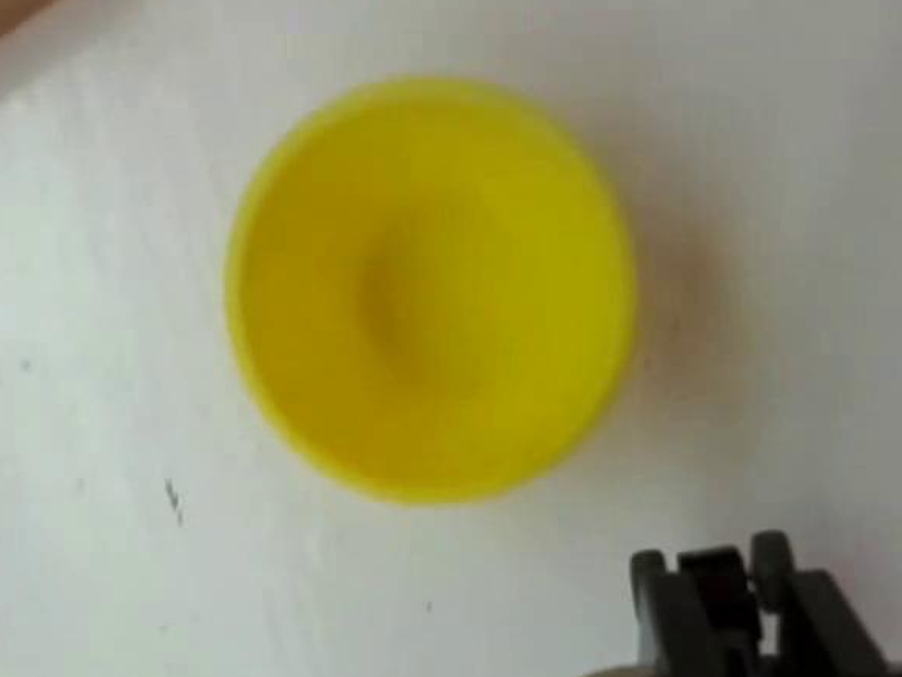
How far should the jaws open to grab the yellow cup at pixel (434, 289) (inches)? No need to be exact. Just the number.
2
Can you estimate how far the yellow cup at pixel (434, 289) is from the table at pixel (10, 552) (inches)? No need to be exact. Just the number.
4
